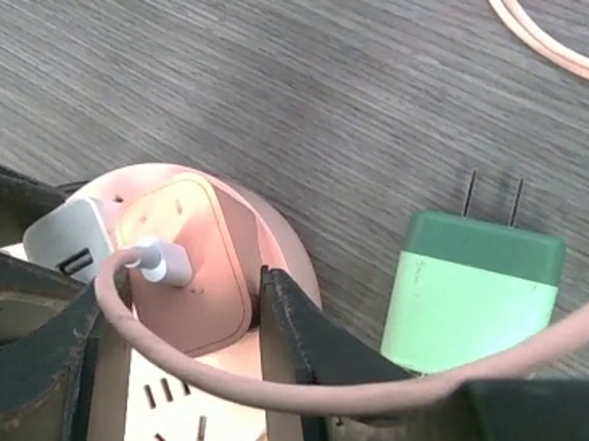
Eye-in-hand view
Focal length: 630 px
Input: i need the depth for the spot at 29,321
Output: 15.2 cm
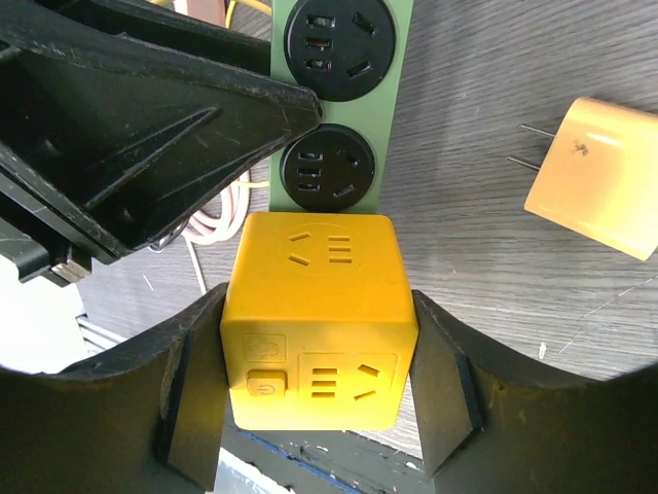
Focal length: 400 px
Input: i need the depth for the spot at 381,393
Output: 13.1 cm
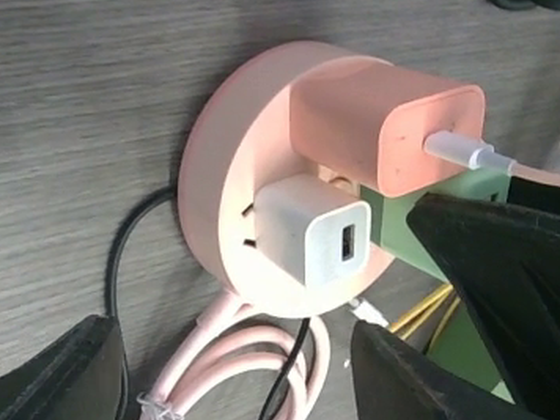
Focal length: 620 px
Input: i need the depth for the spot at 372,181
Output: 17.8 cm
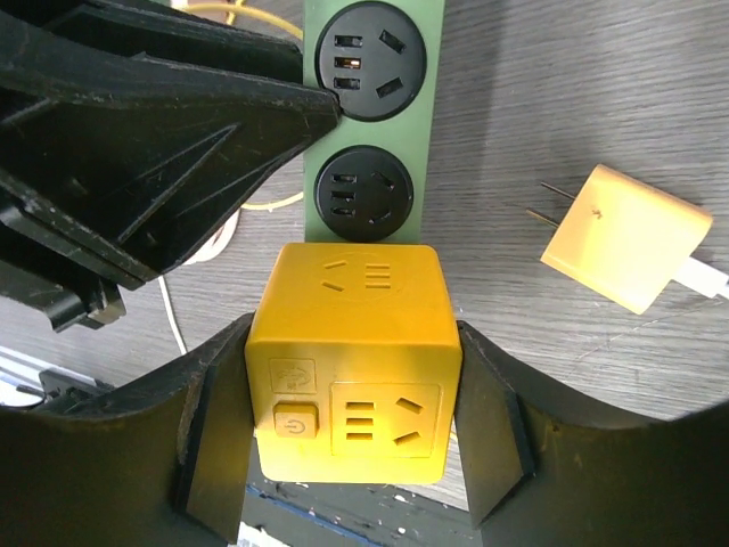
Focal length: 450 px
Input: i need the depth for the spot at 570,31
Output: 17.1 cm
